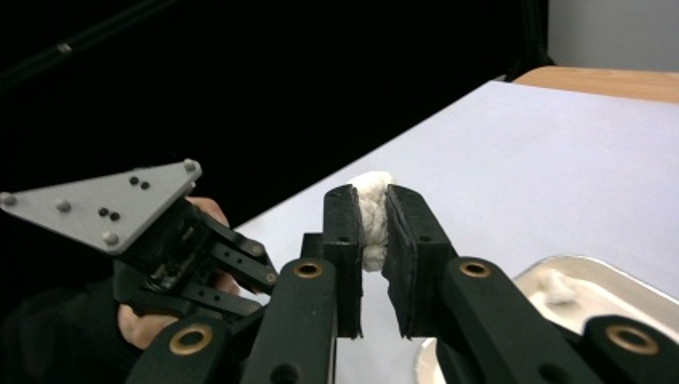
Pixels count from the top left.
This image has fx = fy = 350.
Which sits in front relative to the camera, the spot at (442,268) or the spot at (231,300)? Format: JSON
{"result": "spot at (442,268)"}
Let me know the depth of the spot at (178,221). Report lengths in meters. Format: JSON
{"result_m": 0.205}
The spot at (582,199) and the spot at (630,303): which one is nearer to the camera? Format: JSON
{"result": "spot at (630,303)"}
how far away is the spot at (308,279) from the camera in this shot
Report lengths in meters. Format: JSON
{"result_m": 0.067}
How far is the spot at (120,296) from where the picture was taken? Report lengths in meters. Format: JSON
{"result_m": 0.194}
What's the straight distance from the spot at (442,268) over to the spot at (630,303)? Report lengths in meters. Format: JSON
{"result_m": 0.215}
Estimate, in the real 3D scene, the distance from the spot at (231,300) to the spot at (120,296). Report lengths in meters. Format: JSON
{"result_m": 0.061}
